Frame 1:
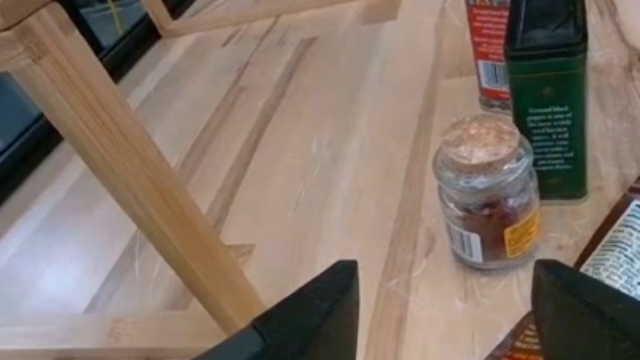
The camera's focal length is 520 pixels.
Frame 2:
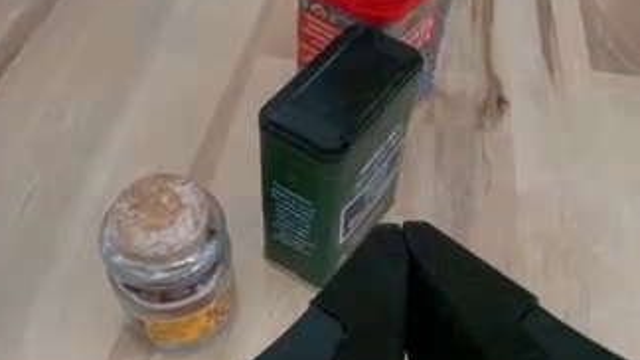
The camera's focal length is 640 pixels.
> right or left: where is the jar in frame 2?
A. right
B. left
B. left
